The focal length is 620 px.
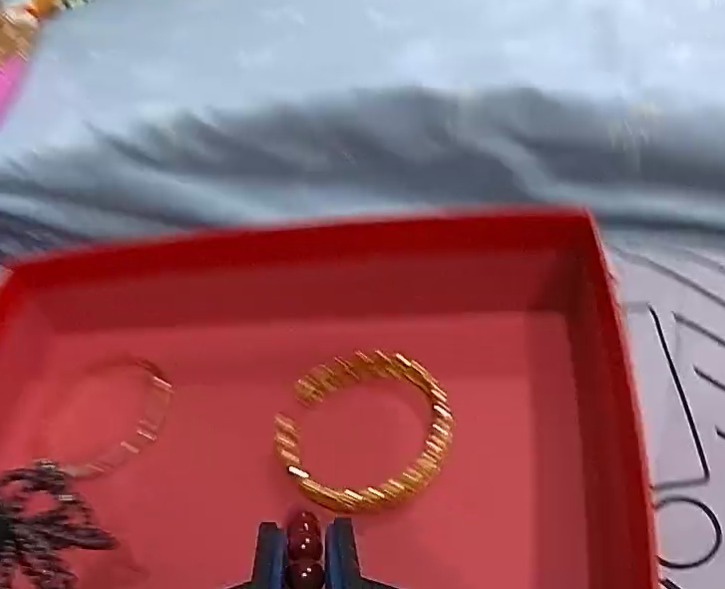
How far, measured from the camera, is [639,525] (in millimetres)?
120

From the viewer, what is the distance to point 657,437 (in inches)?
7.13

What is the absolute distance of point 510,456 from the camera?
18.7 cm

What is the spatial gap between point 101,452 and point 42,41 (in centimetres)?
59.4

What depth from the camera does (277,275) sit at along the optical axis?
0.232 meters

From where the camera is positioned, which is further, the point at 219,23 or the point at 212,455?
the point at 219,23

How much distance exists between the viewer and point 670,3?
0.381m

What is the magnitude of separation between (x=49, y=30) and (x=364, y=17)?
0.464 m

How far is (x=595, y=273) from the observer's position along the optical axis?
18.4 centimetres

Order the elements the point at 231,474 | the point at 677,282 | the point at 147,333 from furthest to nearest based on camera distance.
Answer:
1. the point at 147,333
2. the point at 677,282
3. the point at 231,474

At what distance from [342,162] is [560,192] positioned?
4.78 inches

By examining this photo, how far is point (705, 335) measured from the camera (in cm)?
20.7

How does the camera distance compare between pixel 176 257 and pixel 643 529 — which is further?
pixel 176 257

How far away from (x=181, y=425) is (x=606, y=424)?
0.149m

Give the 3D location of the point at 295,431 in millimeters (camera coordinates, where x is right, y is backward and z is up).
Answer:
(-23, -206, -46)

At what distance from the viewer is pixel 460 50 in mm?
342

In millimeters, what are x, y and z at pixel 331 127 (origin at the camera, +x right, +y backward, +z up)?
(-16, -331, 92)
